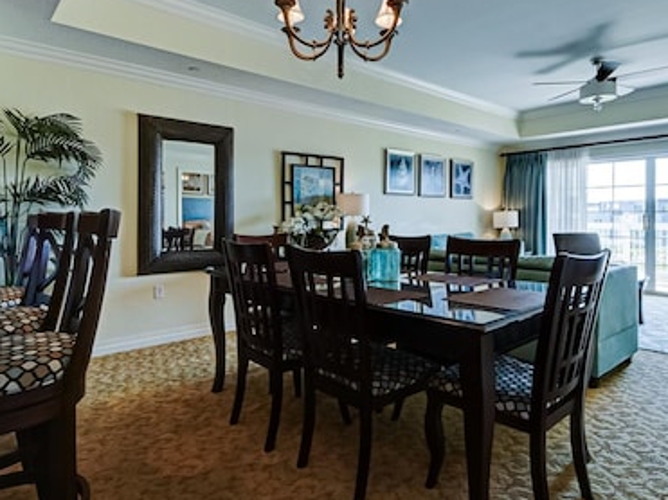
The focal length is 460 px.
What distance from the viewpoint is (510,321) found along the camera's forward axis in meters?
1.65

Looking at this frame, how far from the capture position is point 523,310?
5.72ft

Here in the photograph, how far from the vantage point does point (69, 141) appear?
321cm

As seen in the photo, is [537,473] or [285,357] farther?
[285,357]

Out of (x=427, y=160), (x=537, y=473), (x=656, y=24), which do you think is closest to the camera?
(x=537, y=473)

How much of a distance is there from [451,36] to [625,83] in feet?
8.58

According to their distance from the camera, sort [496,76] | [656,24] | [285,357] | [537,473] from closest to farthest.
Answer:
1. [537,473]
2. [285,357]
3. [656,24]
4. [496,76]

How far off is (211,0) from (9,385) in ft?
9.95

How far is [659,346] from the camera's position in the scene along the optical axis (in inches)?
162

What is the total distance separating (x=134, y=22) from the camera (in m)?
3.10

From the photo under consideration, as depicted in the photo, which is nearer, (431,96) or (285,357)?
(285,357)

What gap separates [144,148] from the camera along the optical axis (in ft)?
12.3

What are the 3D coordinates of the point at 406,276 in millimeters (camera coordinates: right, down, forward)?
(421, 139, 2756)

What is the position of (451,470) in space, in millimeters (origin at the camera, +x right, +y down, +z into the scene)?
(509, 951, 2121)

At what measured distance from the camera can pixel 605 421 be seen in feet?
8.59

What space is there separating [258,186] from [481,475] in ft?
11.6

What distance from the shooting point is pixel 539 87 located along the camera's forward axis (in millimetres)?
5564

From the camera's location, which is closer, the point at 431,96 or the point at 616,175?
the point at 431,96

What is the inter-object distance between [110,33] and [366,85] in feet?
8.54

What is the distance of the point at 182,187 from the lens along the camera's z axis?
158 inches

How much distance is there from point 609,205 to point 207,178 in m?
6.05

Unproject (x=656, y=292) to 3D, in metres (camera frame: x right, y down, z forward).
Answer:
(4.51, 0.56, 6.64)

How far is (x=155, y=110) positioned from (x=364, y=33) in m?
1.93
